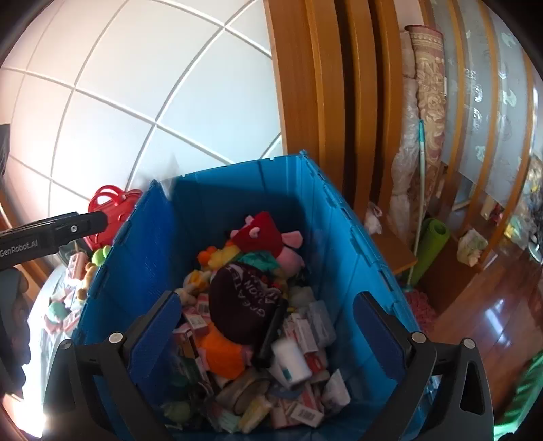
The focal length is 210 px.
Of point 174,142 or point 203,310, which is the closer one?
point 203,310

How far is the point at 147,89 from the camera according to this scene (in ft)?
1.711

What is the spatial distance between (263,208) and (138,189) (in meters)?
0.528

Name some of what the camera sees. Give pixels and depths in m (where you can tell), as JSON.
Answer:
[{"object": "blue crate", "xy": [343, 231], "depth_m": 0.285}, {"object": "green mat", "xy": [431, 247], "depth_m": 0.910}, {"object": "rolled rug", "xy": [427, 101]}, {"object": "white bottle", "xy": [290, 359], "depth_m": 0.293}]

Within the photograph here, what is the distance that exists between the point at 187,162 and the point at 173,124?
16.2 centimetres

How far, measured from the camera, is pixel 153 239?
42.2cm

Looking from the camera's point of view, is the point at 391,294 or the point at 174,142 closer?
the point at 391,294

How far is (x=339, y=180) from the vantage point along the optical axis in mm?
764

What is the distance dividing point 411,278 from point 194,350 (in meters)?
1.314

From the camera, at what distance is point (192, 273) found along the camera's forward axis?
0.475 meters

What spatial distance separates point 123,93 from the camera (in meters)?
0.495

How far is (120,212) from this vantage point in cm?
59.7

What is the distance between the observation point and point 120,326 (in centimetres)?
25.0

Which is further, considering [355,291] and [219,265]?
[219,265]

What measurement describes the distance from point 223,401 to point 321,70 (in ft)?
2.809

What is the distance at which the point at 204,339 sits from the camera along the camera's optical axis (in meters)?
0.323

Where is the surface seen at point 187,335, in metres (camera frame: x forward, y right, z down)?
(0.315, -0.143, 0.187)

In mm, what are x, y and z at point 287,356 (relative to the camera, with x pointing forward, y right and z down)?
(299, 32, 208)
